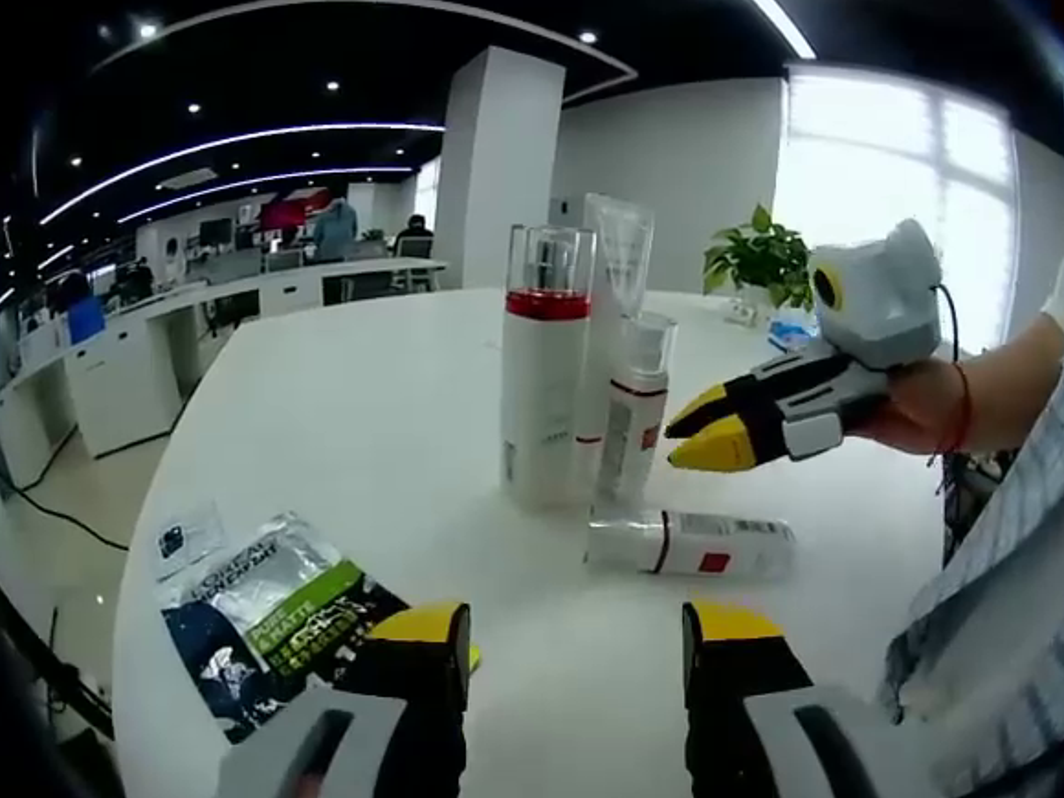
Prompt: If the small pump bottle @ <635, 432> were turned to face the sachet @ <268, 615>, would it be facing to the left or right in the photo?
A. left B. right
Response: A

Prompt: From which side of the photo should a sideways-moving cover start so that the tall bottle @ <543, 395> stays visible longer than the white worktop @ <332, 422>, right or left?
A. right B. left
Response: B

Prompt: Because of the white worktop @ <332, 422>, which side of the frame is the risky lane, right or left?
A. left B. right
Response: A

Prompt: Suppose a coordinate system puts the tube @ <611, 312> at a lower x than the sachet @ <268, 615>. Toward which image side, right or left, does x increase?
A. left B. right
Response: A

